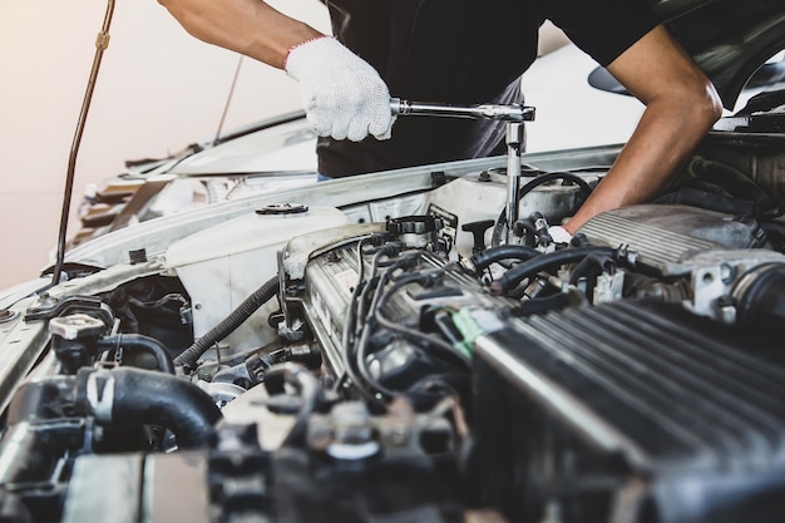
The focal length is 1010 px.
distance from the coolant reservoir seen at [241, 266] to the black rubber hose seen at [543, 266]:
0.45 m.
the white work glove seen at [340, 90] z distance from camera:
1.21 m.
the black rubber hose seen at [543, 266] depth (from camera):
0.96 m.
